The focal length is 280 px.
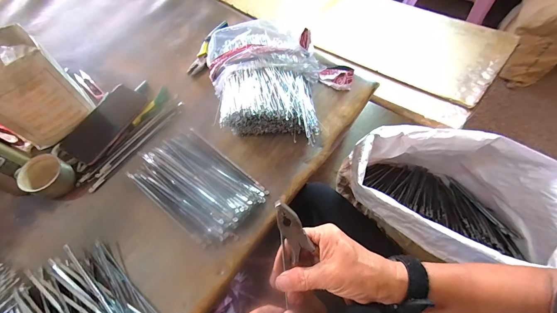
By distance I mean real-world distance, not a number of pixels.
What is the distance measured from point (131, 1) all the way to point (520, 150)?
89.2cm

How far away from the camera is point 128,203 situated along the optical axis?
1.500 ft

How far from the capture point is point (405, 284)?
0.921 ft

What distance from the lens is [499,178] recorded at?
2.110 feet

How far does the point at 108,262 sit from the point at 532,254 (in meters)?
0.835

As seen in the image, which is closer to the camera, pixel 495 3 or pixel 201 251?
pixel 201 251

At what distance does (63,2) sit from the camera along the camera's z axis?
0.677 meters

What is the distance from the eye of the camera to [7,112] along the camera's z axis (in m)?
0.416

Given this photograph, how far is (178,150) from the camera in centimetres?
47.2

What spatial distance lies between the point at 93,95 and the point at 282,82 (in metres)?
0.379

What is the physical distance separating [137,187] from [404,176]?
25.74 inches

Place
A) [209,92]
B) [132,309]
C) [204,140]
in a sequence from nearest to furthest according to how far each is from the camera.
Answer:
[132,309], [204,140], [209,92]

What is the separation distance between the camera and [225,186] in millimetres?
434

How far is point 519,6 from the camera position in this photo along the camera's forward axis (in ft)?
4.187

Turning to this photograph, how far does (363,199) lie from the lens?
0.533 m

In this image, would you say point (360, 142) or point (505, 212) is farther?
point (505, 212)

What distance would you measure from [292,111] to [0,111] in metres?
0.429

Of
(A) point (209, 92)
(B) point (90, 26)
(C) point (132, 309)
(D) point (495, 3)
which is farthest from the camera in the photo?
(D) point (495, 3)

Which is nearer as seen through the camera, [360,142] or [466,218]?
[360,142]

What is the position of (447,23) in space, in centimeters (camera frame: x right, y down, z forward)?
(51.8, -40.7, 86.4)

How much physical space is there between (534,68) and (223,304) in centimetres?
181.3

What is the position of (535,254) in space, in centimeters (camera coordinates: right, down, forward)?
(55.7, 21.3, 61.1)

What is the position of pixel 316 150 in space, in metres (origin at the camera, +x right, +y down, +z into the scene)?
(0.067, -0.011, 0.493)
